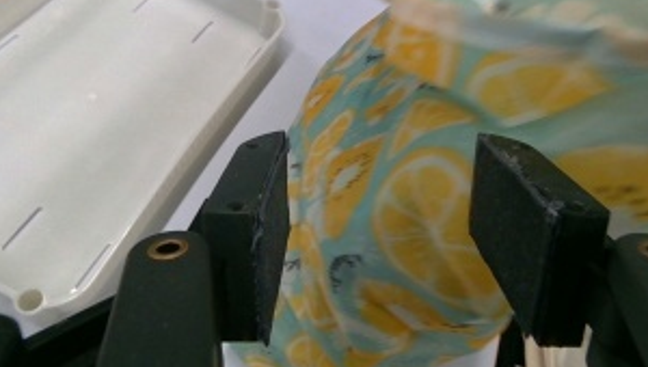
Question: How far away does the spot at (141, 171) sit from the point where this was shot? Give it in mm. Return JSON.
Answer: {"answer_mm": 366}

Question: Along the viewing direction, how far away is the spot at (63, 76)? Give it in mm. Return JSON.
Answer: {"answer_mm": 388}

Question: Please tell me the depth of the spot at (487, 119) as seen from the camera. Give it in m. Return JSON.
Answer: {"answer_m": 0.126}

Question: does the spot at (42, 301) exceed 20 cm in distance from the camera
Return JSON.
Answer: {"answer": true}

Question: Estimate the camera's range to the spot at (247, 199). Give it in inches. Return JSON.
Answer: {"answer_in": 3.2}

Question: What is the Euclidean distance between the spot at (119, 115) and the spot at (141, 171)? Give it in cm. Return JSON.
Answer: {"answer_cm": 5.5}

